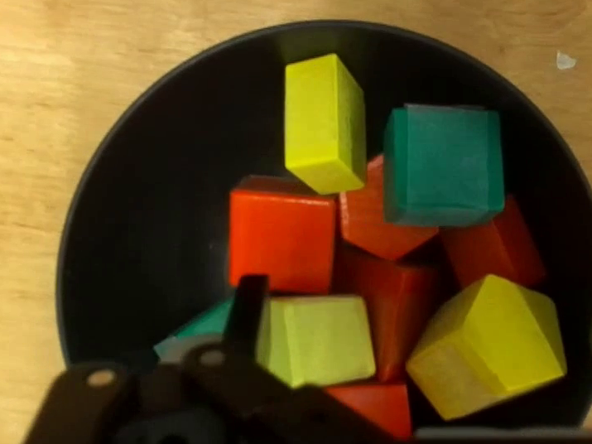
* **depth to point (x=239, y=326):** 12.8 cm
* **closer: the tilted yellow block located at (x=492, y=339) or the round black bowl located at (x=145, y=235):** The tilted yellow block
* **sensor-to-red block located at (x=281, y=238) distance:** 21.6 cm
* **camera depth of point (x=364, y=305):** 21.6 cm
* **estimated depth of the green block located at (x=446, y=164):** 19.3 cm
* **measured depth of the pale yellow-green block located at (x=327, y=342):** 20.4 cm
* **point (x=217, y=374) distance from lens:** 10.9 cm
